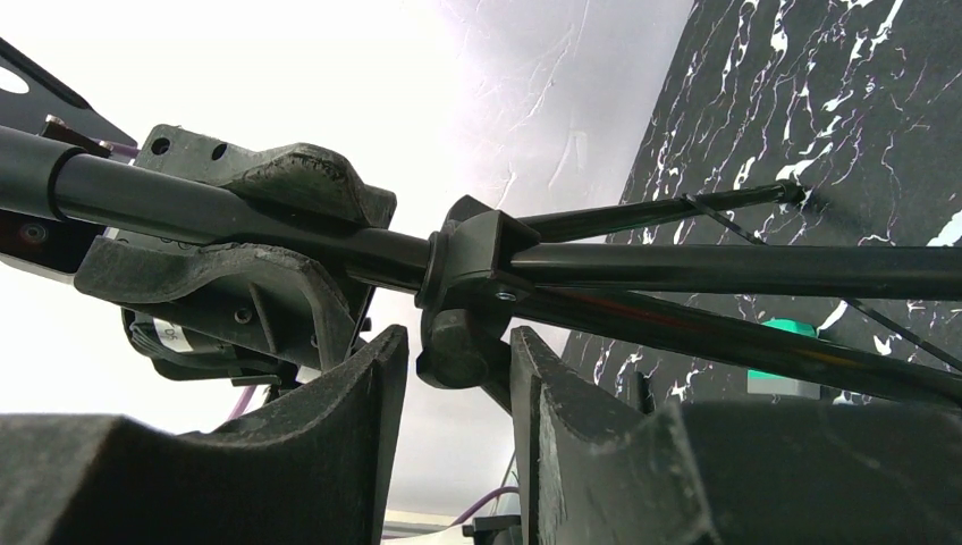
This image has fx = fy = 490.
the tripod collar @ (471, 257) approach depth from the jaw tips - 11 mm.
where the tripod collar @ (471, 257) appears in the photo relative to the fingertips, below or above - Above.
